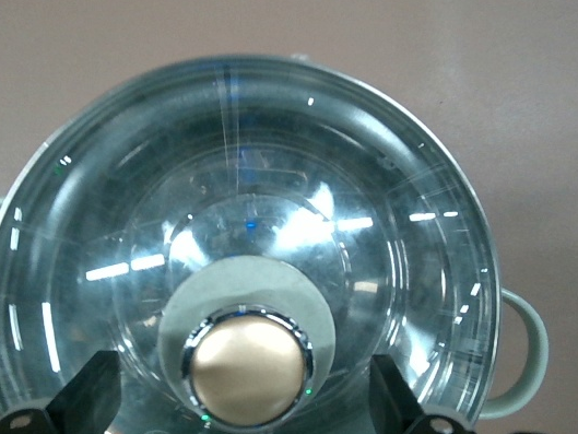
Between point (571, 95) and point (242, 245), the nearer to the camera turns out to be point (242, 245).
In camera coordinates, point (446, 67) has a depth of 33.7 cm.
Point (429, 35) appears at a camera distance of 33.6 cm.
Point (573, 257) has a depth from the camera of 34.8 cm.
In this image, the depth of point (185, 1) is roughly 32.1 cm.
The distance between the lens and point (172, 424) is 20.0 cm.
